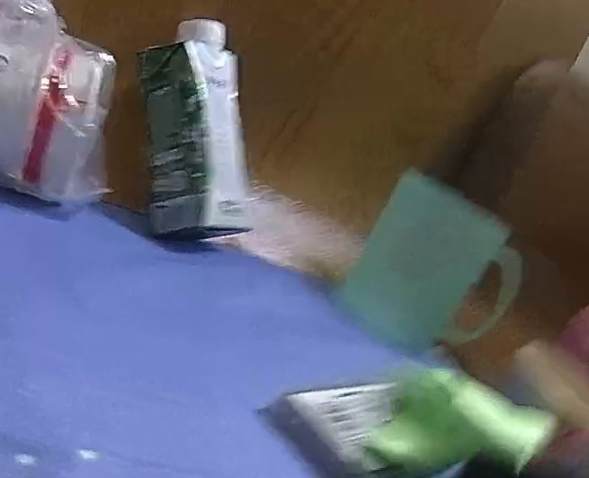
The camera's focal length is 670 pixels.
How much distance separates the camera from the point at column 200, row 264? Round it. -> Approx. 15 in.
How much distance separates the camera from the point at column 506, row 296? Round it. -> Approx. 17 in.
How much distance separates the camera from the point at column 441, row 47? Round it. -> Approx. 19 in.
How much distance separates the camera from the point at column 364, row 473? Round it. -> Approx. 10 in.
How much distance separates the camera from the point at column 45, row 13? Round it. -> Approx. 14 in.
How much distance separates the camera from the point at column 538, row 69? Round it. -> Approx. 19 in.
